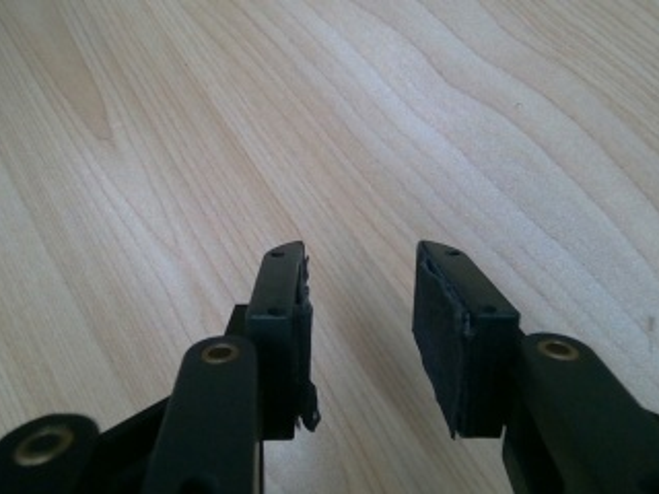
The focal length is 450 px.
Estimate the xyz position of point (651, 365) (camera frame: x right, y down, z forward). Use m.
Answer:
(0.090, 0.033, 0.125)

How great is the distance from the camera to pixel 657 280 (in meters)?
0.130

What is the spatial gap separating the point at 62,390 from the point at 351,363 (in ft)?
0.308

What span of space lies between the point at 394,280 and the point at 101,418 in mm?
101

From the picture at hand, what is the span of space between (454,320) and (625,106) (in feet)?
0.376

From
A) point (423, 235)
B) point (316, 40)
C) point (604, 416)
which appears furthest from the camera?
point (316, 40)

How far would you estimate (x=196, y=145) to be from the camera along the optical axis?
0.156 metres

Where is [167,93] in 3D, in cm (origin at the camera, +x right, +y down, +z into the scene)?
(-5.9, -5.6, 16.2)

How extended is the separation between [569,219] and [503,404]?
85 millimetres

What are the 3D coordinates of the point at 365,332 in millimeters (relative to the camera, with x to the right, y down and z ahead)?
(11, 26, 136)

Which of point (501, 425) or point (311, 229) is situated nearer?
point (501, 425)

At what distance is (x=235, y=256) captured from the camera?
14.5cm

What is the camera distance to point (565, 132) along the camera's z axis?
0.470 feet

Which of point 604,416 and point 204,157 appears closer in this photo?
point 604,416

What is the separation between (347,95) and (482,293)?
10.1 centimetres

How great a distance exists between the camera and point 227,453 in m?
0.050

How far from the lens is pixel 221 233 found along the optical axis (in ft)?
0.484

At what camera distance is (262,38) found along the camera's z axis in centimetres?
16.4

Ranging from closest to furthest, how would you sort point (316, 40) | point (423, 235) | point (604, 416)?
point (604, 416) < point (423, 235) < point (316, 40)

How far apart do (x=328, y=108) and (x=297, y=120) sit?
1.1cm

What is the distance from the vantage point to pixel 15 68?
6.82 inches

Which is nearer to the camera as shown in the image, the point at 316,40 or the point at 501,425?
the point at 501,425

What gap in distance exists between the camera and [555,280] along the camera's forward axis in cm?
13.3
